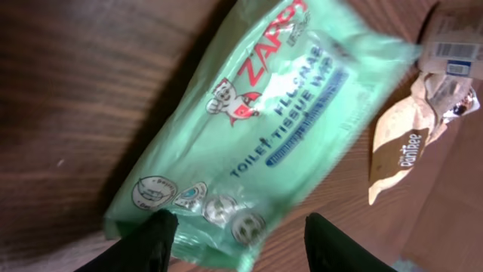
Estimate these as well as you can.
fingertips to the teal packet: 0.024 m.
